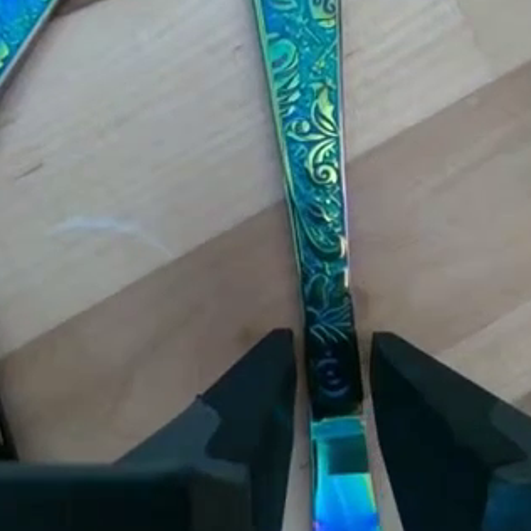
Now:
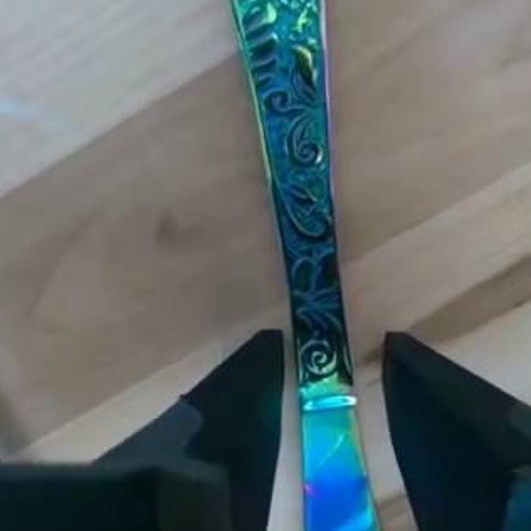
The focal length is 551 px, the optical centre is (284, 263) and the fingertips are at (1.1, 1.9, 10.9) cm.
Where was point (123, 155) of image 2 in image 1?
[209, 269]
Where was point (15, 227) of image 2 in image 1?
[104, 334]
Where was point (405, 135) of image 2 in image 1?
[460, 252]
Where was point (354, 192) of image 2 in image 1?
[417, 308]
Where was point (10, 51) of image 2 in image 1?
[117, 176]
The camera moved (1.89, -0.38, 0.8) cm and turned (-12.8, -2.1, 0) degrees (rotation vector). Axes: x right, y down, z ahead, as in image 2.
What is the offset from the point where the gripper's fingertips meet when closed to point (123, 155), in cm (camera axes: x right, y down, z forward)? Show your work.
Match in image 1: (209, 269)
Lens distortion: small
Without the rotation = (209, 269) rotated by (12.8, 2.1, 0) degrees = (228, 144)
Disparity in x = 228 - 123 = 105 px
Pixels from centre = 228 - 284 = -56 px
Depth = (focal length * move right - pixels from centre * move ahead) / disparity = (551 * 1.89 - (-56) * 0.8) / 105 = (1041.39 - (-44.8)) / 105 = 1086.19 / 105 = 10.3 cm
Right of the camera = (x - centre x) * depth / focal length = (123 - 284) * 10.3 / 551 = -3.0 cm
Down from the camera = (y - centre y) * depth / focal length = (155 - 263) * 10.3 / 551 = -2.0 cm
From the fingertips = (right, down, depth) - fingertips = (-3.0, -2.0, 10.3) - (1.1, 1.9, 10.9) = (-4.1, -3.9, -0.6) cm
If I closed now, would that point be between the fingertips? no
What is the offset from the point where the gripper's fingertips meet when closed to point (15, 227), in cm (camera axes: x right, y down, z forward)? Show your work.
Match in image 1: (104, 334)
Lens distortion: small
Without the rotation = (104, 334) rotated by (12.8, 2.1, 0) degrees = (127, 210)
Disparity in x = 127 - 15 = 112 px
Pixels from centre = 127 - 284 = -157 px
Depth = (focal length * move right - pixels from centre * move ahead) / disparity = (551 * 1.89 - (-157) * 0.8) / 112 = (1041.39 - (-125.6)) / 112 = 1166.99 / 112 = 10.4 cm
Right of the camera = (x - centre x) * depth / focal length = (15 - 284) * 10.4 / 551 = -5.1 cm
Down from the camera = (y - centre y) * depth / focal length = (227 - 263) * 10.4 / 551 = -0.7 cm
From the fingertips = (right, down, depth) - fingertips = (-5.1, -0.7, 10.4) - (1.1, 1.9, 10.9) = (-6.2, -2.6, -0.5) cm
If I closed now, would that point be between the fingertips? no
